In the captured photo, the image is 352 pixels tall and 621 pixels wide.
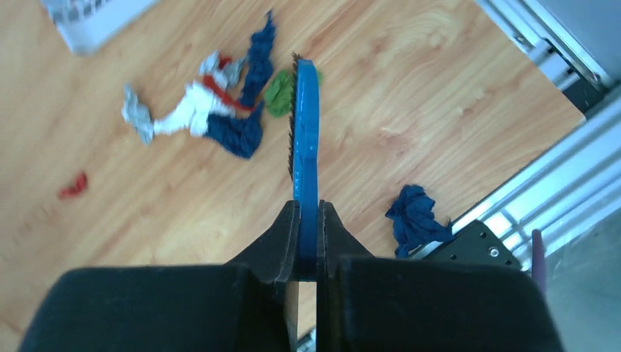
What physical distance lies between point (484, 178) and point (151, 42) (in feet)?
1.421

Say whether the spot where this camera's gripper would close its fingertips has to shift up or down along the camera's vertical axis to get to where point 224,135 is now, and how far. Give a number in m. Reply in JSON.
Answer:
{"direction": "up", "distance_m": 0.064}

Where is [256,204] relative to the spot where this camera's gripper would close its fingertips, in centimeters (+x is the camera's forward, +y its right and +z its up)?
(24.6, -5.8, -2.1)

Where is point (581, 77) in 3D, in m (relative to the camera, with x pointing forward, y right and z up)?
(0.332, 0.292, 0.103)

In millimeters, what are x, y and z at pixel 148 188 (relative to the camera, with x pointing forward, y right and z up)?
(422, -215, -19)

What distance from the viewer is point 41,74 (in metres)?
0.433

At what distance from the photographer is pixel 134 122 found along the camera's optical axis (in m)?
0.398

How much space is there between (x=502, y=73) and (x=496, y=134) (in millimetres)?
64

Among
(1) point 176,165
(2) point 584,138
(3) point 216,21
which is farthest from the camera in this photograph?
(1) point 176,165

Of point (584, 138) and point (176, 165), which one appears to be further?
point (176, 165)

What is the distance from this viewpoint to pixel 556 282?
33.6 centimetres

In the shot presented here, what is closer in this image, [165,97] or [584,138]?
[584,138]

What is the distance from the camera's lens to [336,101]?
363mm

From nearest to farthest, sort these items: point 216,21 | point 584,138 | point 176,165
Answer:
1. point 584,138
2. point 216,21
3. point 176,165

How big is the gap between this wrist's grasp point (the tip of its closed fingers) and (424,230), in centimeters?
24.5

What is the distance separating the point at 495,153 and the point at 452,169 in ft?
0.151

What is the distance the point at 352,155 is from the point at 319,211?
0.249 m

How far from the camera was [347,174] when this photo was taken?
37.0 centimetres

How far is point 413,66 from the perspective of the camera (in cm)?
34.3

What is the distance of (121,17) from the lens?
0.397m

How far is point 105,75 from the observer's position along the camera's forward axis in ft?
1.362

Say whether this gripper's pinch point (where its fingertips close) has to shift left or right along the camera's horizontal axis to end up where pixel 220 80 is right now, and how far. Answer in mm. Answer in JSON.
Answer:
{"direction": "left", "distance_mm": 94}

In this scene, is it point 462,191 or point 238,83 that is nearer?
point 462,191

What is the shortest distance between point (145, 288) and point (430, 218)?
0.354 metres

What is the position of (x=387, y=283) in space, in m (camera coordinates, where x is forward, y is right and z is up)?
(0.033, 0.008, -0.011)

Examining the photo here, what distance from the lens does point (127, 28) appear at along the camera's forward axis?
0.402 metres

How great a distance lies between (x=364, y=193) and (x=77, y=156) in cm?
39.9
